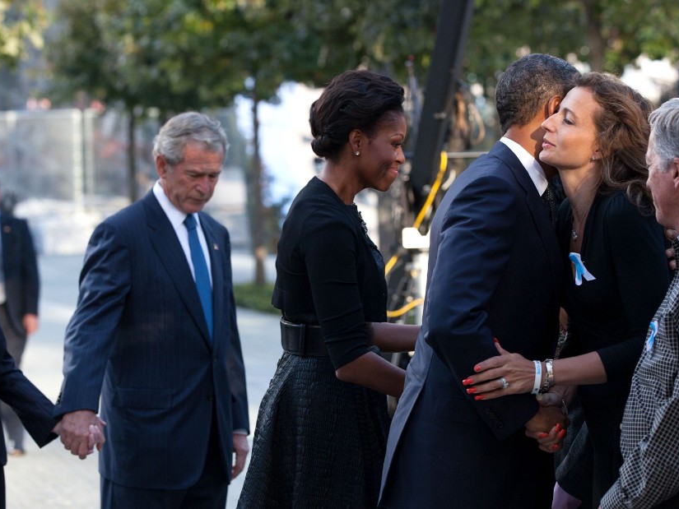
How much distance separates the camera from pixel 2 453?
7.69 metres

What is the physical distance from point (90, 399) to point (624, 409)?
95.0 inches

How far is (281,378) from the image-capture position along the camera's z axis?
6.99 metres

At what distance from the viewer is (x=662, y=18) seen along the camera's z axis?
26.0 metres

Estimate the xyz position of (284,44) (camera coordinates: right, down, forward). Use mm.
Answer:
(-697, -2652, 27634)

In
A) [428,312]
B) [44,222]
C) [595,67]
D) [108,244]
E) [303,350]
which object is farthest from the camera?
[44,222]

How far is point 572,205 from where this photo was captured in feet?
20.4

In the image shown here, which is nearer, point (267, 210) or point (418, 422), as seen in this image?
point (418, 422)

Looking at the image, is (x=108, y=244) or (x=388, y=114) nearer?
(x=388, y=114)

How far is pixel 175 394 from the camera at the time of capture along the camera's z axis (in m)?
8.13

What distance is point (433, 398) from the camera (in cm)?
585

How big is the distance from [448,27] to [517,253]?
892cm

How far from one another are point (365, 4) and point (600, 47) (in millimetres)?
3362

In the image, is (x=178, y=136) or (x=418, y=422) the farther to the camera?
(x=178, y=136)

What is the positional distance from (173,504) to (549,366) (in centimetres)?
274

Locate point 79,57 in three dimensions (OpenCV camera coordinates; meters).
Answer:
(-4.76, -3.61, 39.94)

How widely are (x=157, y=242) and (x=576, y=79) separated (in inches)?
101

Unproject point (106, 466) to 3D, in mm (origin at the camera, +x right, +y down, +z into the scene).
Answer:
(-882, 804, 8270)

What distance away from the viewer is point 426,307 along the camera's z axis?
5.80 meters

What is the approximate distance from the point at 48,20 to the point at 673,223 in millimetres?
22911

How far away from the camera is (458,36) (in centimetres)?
1454

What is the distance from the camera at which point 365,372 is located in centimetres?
649

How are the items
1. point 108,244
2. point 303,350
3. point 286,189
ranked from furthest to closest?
point 286,189 → point 108,244 → point 303,350
